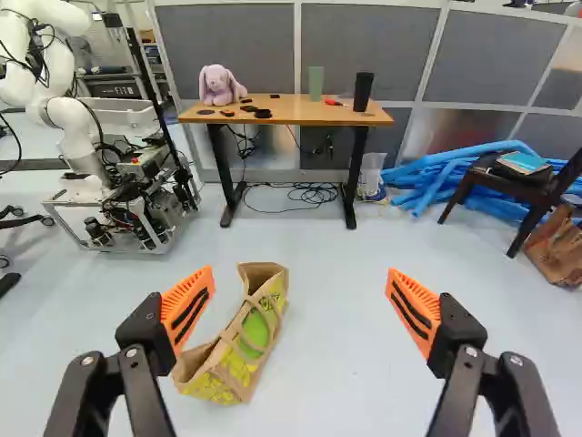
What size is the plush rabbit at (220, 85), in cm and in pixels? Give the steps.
True span: about 20.7 cm
Edge pixels: (199, 85), (241, 85)
Span in pixels = 241 - 199 = 42 px
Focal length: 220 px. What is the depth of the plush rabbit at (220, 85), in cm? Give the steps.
Distance = focal length * true span / span in pixels = 220 * 20.7 / 42 = 108.4 cm
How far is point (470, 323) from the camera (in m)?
0.092
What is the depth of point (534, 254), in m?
1.168
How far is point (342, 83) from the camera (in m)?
1.339
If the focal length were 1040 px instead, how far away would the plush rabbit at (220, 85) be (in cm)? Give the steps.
Distance = focal length * true span / span in pixels = 1040 * 20.7 / 42 = 512.6 cm
